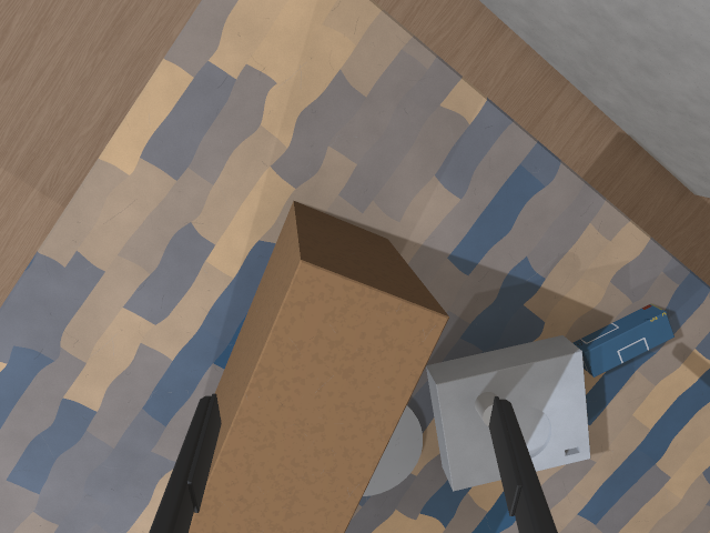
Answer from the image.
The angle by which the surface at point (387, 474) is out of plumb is 90°.
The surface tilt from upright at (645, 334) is 90°.
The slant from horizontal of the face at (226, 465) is 0°.
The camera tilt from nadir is 17°.
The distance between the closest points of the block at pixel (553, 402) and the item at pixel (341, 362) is 0.07 m.
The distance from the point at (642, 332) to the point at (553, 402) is 0.09 m.
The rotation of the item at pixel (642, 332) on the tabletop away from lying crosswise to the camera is 26°.
